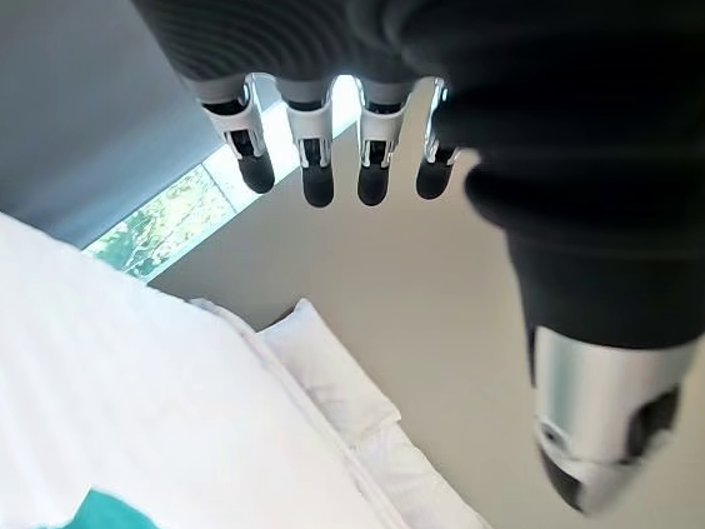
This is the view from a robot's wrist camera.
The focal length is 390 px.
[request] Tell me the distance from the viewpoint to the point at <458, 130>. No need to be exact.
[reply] That's 6 centimetres.
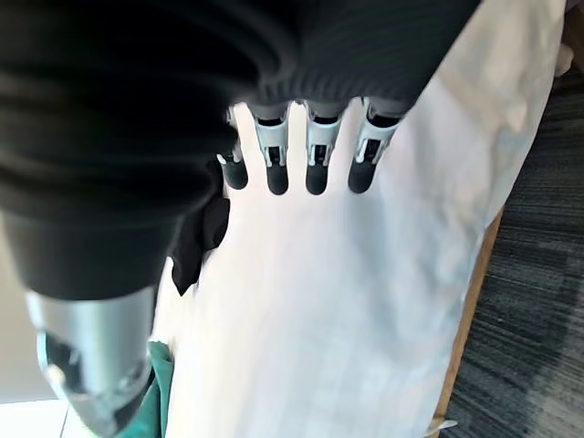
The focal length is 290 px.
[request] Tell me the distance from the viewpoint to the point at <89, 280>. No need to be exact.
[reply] That's 6 centimetres.
